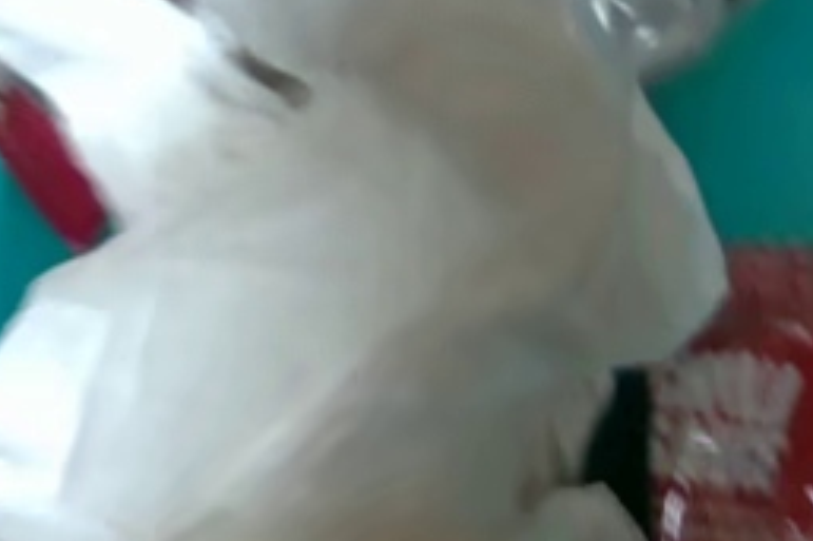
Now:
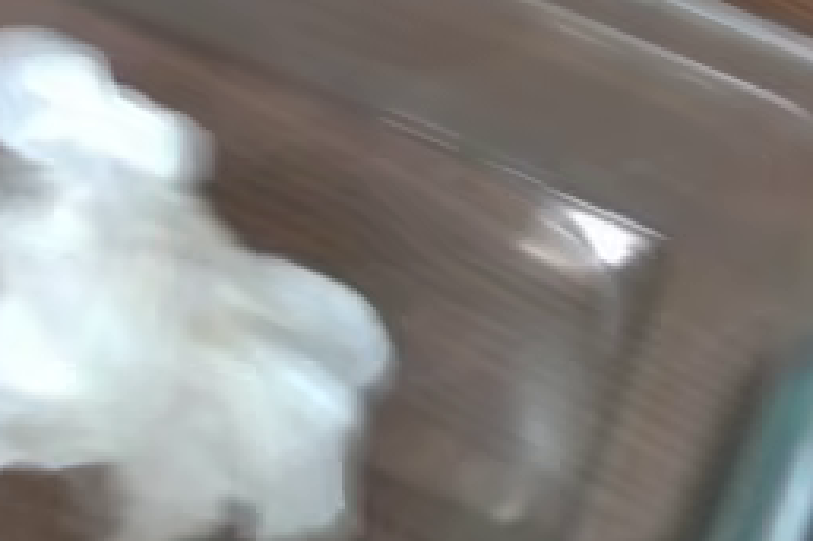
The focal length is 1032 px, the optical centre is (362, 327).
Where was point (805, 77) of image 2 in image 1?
out of view
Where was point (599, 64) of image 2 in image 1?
out of view
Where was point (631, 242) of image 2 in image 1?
out of view
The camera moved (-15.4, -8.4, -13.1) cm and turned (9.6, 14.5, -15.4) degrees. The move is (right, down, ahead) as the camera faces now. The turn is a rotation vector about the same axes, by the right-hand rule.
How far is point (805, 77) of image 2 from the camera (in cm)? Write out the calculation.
Match in image 1: out of view, so can't triangulate
Estimated depth ≈ 17.9 cm
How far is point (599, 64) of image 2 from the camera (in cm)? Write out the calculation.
Match in image 1: out of view, so can't triangulate
Estimated depth ≈ 19.9 cm
